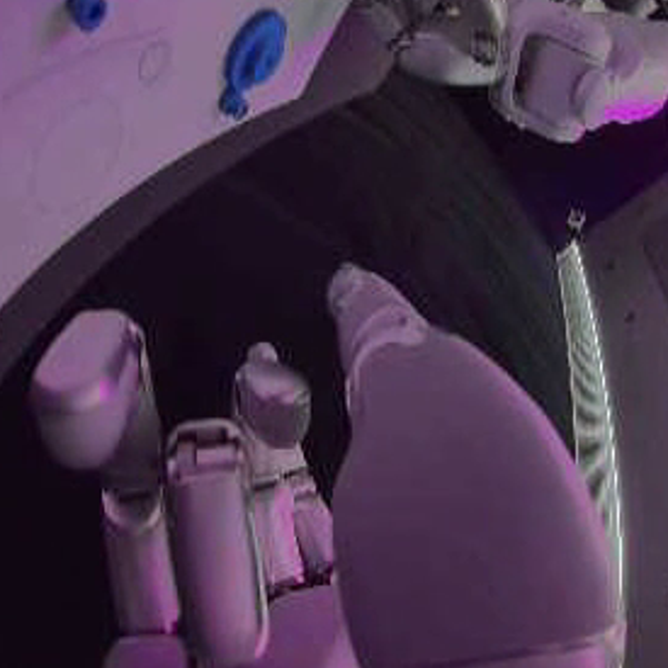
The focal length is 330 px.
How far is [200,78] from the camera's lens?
215 mm

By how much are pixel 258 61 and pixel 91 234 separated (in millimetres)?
174

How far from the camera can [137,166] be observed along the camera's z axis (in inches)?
8.53

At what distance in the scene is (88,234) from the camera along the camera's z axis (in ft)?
0.742

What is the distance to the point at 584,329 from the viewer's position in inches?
78.23

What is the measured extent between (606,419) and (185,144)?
2238mm

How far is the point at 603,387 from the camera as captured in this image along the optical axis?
1.635 m

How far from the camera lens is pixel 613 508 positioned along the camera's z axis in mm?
1224

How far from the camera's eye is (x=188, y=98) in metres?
0.219

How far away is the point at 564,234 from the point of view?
2464 mm

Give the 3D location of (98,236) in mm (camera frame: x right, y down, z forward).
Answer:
(-200, -71, 238)

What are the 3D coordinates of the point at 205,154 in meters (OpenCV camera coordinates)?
(-0.139, -0.156, 0.325)

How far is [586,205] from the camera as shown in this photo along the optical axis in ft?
7.493

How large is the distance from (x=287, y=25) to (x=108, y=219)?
8.13 inches

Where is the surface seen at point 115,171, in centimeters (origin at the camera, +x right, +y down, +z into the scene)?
(-15.3, -9.5, 19.6)

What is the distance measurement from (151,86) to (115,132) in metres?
0.032

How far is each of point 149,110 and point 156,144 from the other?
1.38 inches
